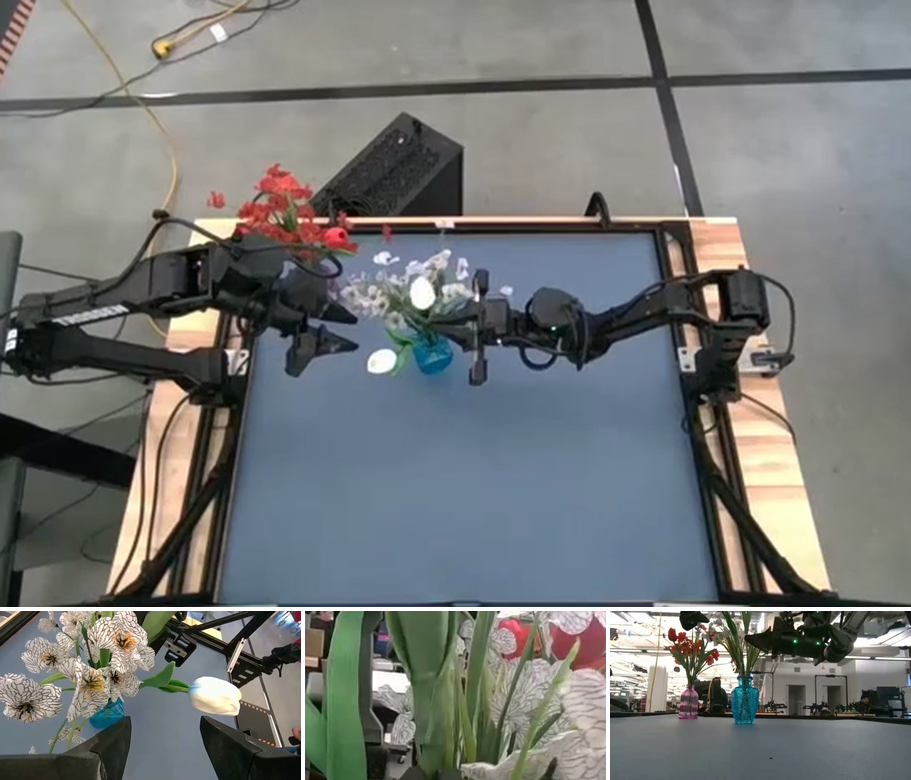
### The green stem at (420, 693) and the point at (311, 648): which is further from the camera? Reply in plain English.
Measured from the camera, the farther of the green stem at (420, 693) and the point at (311, 648) is the point at (311, 648).

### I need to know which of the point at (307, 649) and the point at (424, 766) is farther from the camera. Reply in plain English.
Seen from the camera, of the point at (307, 649) and the point at (424, 766) the further one is the point at (307, 649).

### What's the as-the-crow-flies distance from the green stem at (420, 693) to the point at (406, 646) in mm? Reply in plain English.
The distance from the green stem at (420, 693) to the point at (406, 646) is 16 millimeters.

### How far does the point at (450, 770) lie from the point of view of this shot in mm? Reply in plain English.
The point at (450, 770) has a depth from the camera of 101 millimeters.

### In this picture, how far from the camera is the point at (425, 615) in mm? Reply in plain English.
From where the picture was taken, the point at (425, 615) is about 109 millimeters away.

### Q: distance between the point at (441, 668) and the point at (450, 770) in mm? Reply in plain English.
Going straight from the point at (441, 668) to the point at (450, 770) covers 34 millimeters.

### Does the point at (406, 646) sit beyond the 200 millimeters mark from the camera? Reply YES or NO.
NO

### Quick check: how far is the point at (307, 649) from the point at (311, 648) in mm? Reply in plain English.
The point at (307, 649) and the point at (311, 648) sit about 30 millimeters from each other.

